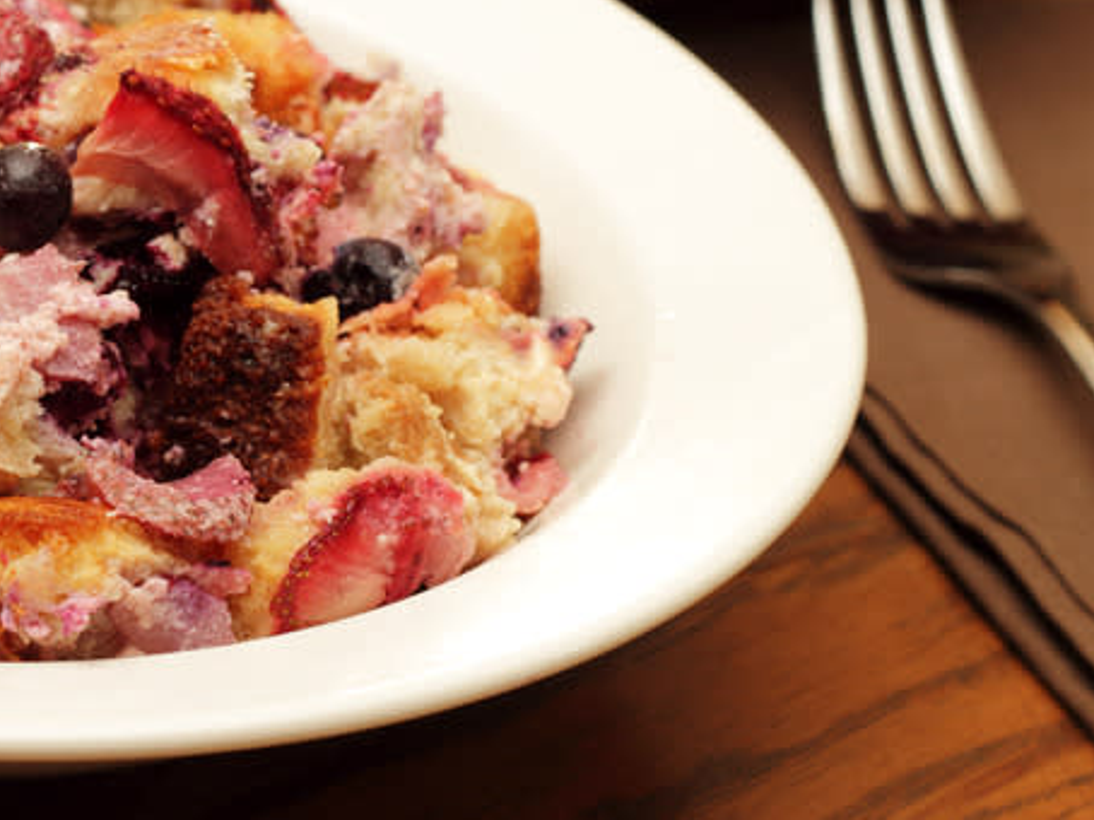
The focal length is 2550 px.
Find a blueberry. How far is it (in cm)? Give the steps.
Position in the image: (362, 276)
Edges: (300, 295), (413, 261)
Apparent size = sqrt((413 - 300)^2 + (295 - 261)^2) = 118 px
True size ≈ 1.5 cm
Distance from the camera = focal length * true size / apparent size = 2550 * 1.5 / 118 = 32.4 cm
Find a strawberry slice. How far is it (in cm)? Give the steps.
Position in the image: (181, 170)
Edges: (112, 102), (278, 259)
Apparent size = sqrt((278 - 112)^2 + (259 - 102)^2) = 228 px
True size ≈ 2.8 cm
Distance from the camera = focal length * true size / apparent size = 2550 * 2.8 / 228 = 31.3 cm
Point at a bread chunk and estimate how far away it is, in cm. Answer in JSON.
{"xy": [15, 580], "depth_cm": 28.2}
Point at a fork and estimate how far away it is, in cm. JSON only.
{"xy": [943, 167], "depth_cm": 42.4}
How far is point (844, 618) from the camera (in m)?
0.345
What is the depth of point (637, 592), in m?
0.278
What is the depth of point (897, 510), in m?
0.364
